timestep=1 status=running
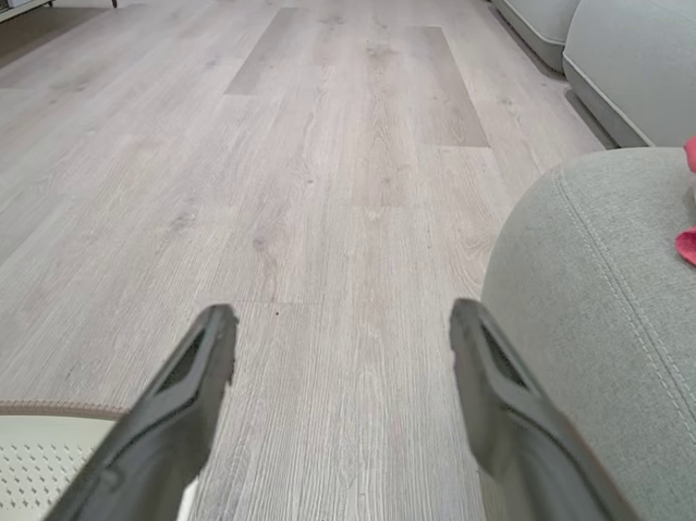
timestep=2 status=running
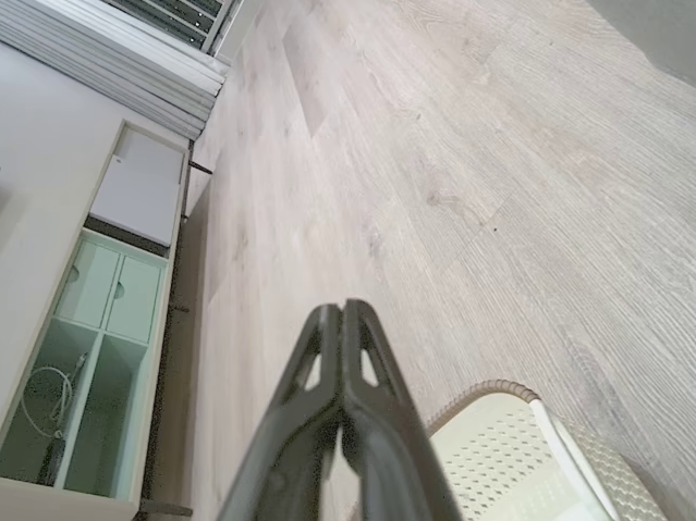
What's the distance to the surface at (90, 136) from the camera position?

3.021 m

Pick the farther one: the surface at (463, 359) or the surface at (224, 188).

the surface at (224, 188)

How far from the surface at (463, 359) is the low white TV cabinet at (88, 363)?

1.184 m

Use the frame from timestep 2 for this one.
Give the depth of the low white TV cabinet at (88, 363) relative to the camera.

1.531 m

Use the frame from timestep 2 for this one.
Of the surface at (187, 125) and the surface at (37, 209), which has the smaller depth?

the surface at (37, 209)

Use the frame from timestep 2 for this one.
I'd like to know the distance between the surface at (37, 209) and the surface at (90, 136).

0.900 m

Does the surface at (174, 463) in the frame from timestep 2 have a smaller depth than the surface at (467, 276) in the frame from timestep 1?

no

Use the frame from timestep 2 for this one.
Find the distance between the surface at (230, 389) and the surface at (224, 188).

1.226 m

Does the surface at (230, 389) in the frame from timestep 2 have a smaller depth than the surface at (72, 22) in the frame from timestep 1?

yes

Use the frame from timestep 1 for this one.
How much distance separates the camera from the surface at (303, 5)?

2.610 m

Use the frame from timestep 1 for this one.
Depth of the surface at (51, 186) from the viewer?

1.141 m

